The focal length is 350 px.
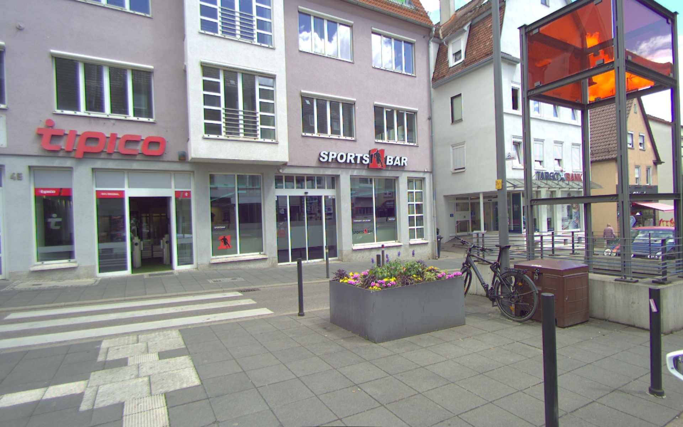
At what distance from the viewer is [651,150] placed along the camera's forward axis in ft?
95.0

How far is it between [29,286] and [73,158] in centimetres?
339

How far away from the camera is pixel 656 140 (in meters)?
32.3

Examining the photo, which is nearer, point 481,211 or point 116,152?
point 116,152

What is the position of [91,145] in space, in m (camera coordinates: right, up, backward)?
(-6.99, 1.89, -9.67)

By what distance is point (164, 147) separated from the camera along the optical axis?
10608 millimetres

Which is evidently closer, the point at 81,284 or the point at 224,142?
the point at 81,284

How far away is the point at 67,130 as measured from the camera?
9.42 metres

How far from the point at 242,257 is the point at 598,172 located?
2710cm

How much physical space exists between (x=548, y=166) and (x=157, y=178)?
20938 millimetres

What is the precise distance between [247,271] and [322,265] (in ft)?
8.93

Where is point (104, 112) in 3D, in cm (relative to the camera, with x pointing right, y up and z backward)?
(-682, 284, -998)

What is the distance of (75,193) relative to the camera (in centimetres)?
955

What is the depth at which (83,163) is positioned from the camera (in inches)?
379

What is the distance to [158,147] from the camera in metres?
10.5

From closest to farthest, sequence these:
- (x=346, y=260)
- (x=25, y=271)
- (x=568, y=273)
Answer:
1. (x=568, y=273)
2. (x=25, y=271)
3. (x=346, y=260)

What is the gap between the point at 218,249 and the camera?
38.6ft

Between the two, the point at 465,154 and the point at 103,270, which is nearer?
the point at 103,270

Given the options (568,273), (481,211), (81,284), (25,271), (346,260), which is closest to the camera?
(568,273)

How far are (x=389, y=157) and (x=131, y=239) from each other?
33.5ft

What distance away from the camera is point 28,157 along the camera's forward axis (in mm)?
9080

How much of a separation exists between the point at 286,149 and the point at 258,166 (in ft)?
3.86

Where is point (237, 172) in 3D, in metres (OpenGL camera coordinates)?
(-3.66, 1.45, -11.97)
